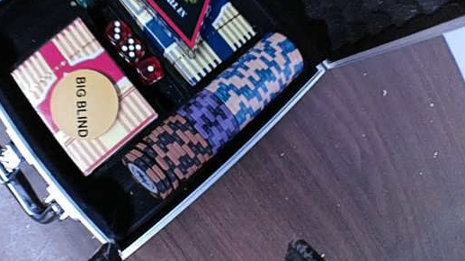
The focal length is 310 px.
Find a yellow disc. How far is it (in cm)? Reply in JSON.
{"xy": [84, 96], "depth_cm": 19.2}
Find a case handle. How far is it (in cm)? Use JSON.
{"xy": [4, 159], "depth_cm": 17.9}
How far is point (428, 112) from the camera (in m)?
0.287
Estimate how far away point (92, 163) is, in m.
0.191
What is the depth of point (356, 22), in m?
0.178
